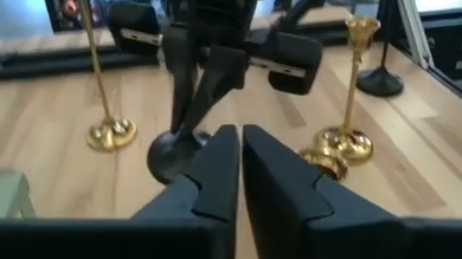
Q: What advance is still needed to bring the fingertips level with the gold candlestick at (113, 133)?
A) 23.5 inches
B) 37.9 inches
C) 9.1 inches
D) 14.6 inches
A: D
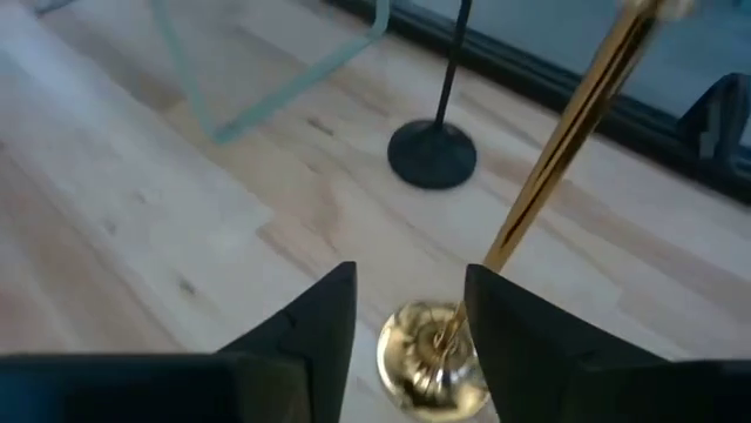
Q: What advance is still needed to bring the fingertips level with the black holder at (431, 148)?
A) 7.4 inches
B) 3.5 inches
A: A
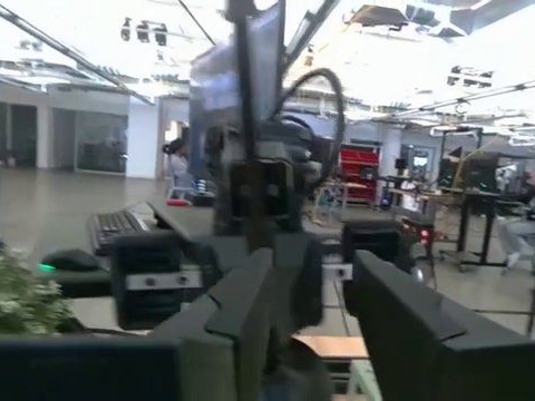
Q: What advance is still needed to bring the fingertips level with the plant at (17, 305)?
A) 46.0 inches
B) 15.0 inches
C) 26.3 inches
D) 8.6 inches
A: D
